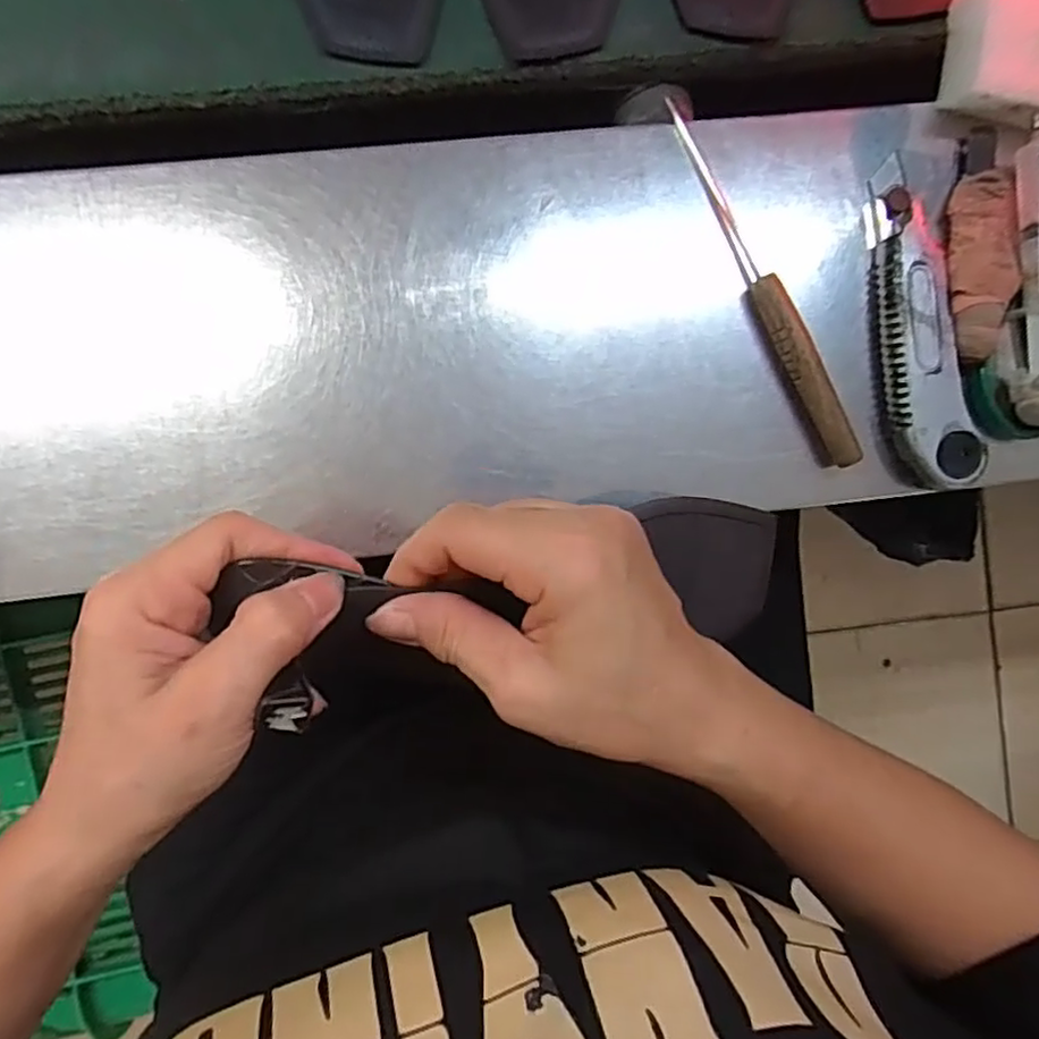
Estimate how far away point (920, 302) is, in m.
0.35
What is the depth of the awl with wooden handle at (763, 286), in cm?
35.8
